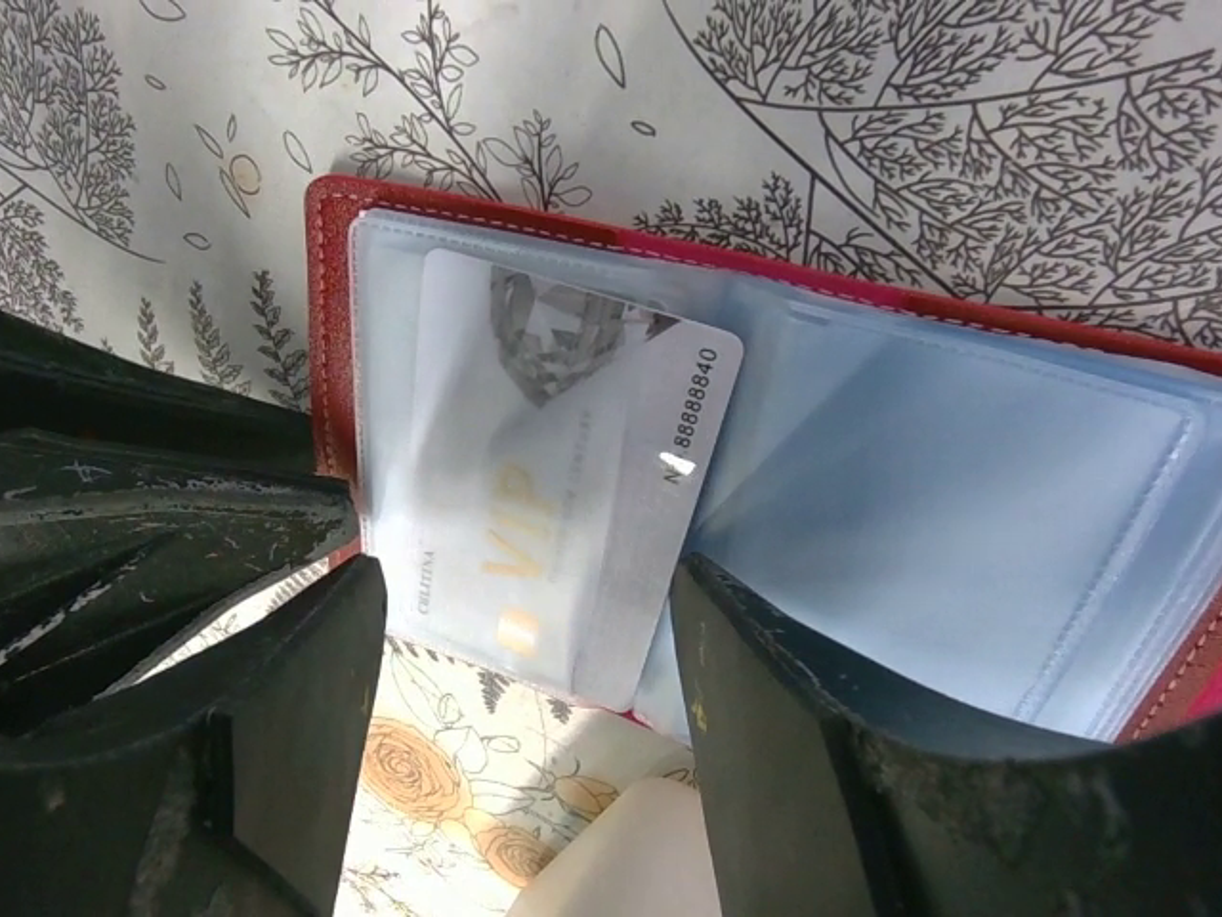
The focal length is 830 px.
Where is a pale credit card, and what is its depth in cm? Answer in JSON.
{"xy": [571, 392], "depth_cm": 14.0}
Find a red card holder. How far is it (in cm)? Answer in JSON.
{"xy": [1217, 669], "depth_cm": 12.0}
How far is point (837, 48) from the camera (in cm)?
11.0
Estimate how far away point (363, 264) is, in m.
0.147
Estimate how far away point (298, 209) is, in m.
0.157
